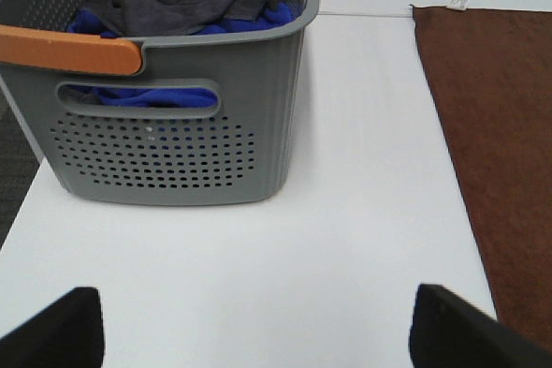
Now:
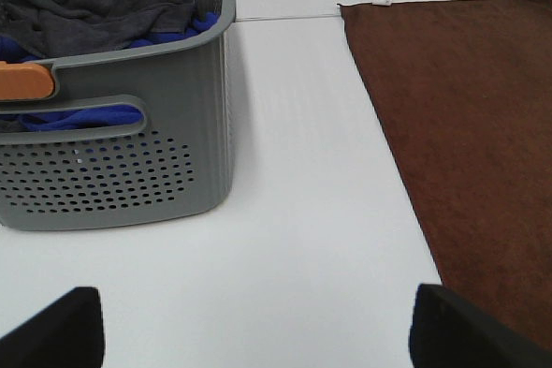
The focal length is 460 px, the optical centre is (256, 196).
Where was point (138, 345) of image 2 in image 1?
[186, 320]
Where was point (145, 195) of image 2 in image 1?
[205, 178]
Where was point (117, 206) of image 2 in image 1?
[178, 186]
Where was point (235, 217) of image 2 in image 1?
[287, 209]
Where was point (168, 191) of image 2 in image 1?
[228, 177]
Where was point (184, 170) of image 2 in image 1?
[246, 158]
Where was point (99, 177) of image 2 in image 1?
[166, 156]
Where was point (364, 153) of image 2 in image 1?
[423, 159]
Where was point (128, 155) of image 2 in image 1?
[196, 138]
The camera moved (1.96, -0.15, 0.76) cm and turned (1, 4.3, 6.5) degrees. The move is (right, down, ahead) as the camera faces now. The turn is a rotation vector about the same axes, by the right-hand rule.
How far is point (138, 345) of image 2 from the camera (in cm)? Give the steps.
Match in image 1: (186, 320)
Lens distortion: small
Without the rotation = (186, 320) rotated by (-1, -4.3, -6.5) degrees = (165, 340)
Parallax in x = 165 - 138 = 27 px
Pixels from centre = 165 - 256 = -91 px
Depth = (focal length × move right - pixels from centre × move ahead) / parallax = (460 × 1.96 - (-91) × 0.76) / 27 = (901.6 - (-69.16)) / 27 = 970.76 / 27 = 36.0 cm
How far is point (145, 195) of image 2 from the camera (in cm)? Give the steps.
Match in image 1: (205, 178)
Lens distortion: small
Without the rotation = (205, 178) rotated by (-1, -4.3, -6.5) degrees = (169, 194)
Parallax in x = 169 - 145 = 24 px
Pixels from centre = 169 - 256 = -87 px
Depth = (focal length × move right - pixels from centre × move ahead) / parallax = (460 × 1.96 - (-87) × 0.76) / 24 = (901.6 - (-66.12)) / 24 = 967.72 / 24 = 40.3 cm
